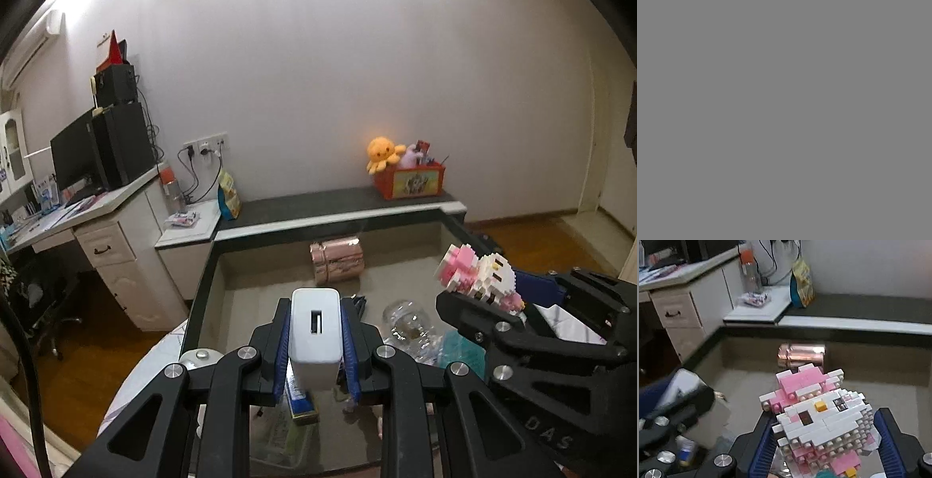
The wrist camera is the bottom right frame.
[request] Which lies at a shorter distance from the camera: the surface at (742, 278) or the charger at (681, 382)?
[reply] the charger at (681, 382)
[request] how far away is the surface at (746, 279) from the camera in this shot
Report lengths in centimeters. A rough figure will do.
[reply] around 126 cm
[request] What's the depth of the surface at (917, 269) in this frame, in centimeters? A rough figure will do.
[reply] around 98 cm
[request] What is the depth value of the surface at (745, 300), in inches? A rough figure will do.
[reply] around 47 in
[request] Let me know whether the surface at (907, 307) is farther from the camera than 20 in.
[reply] yes
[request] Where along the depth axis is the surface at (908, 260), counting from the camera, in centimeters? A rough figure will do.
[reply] around 97 cm
